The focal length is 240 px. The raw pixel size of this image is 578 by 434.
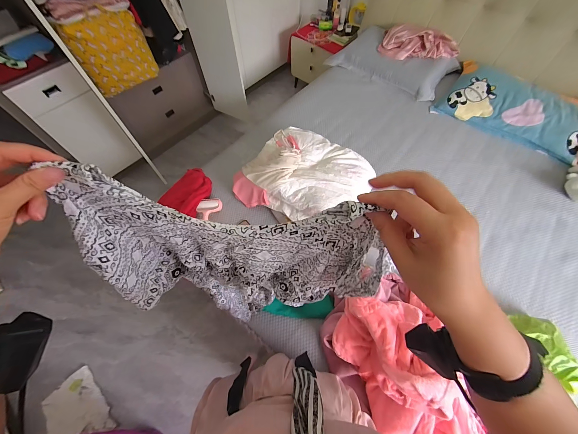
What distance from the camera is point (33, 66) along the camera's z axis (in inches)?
44.45

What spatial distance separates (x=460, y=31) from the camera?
143.0cm

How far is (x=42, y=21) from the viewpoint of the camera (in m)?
0.91

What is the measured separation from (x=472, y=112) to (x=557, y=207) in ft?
1.98

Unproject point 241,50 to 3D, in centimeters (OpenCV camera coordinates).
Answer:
(-37.7, -132.0, 193.4)

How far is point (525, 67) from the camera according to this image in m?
1.36

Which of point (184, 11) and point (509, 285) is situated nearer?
point (509, 285)

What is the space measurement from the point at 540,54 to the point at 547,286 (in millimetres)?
1238

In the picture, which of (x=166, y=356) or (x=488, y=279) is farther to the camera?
(x=166, y=356)

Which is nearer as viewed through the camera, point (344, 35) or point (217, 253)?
point (217, 253)

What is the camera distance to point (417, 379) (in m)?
0.54

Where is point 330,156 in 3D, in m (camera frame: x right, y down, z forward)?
(0.175, -0.258, 1.038)

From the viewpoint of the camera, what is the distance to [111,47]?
1.33 metres

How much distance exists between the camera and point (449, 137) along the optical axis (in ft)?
4.42

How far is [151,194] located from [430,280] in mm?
1743

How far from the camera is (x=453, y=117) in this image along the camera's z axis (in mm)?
1347

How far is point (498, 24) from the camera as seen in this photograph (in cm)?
132.9

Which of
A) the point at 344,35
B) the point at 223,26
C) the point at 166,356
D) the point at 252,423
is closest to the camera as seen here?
the point at 252,423

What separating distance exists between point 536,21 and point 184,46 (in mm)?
2051

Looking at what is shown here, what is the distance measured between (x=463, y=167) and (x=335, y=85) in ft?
2.84

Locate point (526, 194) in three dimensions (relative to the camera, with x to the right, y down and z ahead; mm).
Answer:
(1090, -102, 1118)

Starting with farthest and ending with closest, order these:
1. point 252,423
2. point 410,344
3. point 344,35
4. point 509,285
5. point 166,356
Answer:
point 344,35
point 166,356
point 509,285
point 410,344
point 252,423

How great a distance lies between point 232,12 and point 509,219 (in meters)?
2.11
